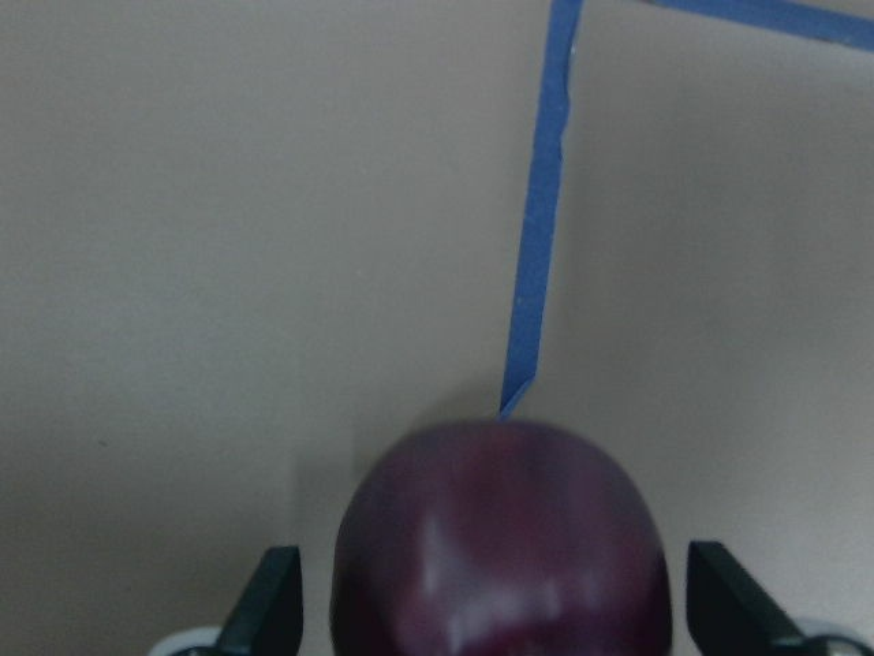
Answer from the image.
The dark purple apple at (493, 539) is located 1.2cm from the end effector's fingertips.
